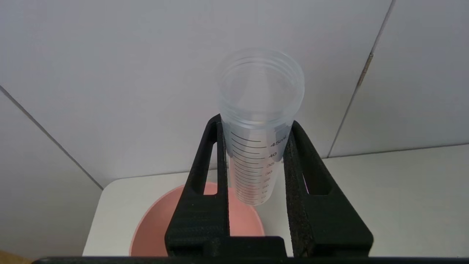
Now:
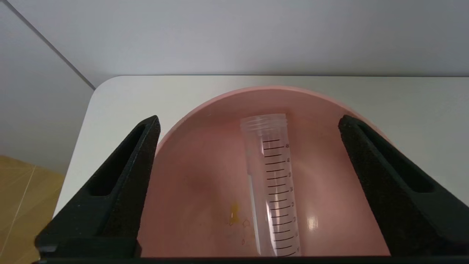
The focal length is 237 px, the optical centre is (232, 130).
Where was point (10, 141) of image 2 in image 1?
[22, 236]
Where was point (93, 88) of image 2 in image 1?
[101, 188]
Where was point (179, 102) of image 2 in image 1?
[156, 191]
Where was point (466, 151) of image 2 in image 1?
hidden
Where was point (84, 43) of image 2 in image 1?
[101, 165]
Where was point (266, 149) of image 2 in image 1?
hidden
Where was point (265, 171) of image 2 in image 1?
hidden
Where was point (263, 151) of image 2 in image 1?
hidden
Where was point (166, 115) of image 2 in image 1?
[148, 201]
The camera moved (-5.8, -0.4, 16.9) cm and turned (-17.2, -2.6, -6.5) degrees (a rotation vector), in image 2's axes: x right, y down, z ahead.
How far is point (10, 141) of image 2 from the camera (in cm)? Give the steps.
Same point in image 1: (22, 236)
Lens distortion: small
Without the rotation = (22, 236) rotated by (17.2, 2.6, 6.5) degrees = (48, 136)
Parallax in x = 48 - 10 = 38 px
Pixels from centre = 48 - 232 = -184 px
Depth = (focal length * move right - pixels from centre * move ahead) / parallax = (237 * (-5.8) - (-184) * 16.9) / 38 = (-1374.6 - (-3109.6)) / 38 = 1735 / 38 = 45.7 cm
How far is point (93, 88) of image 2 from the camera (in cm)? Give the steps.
Same point in image 1: (101, 188)
Lens distortion: small
Without the rotation = (101, 188) rotated by (17.2, 2.6, 6.5) degrees = (115, 101)
Parallax in x = 115 - 93 = 22 px
Pixels from centre = 115 - 232 = -117 px
Depth = (focal length * move right - pixels from centre * move ahead) / parallax = (237 * (-5.8) - (-117) * 16.9) / 22 = (-1374.6 - (-1977.3)) / 22 = 602.7 / 22 = 27.4 cm
